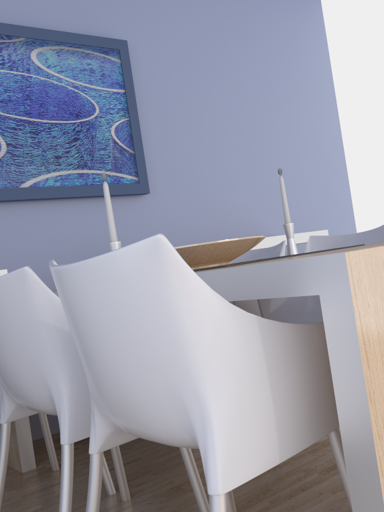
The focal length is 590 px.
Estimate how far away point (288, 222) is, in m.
2.26
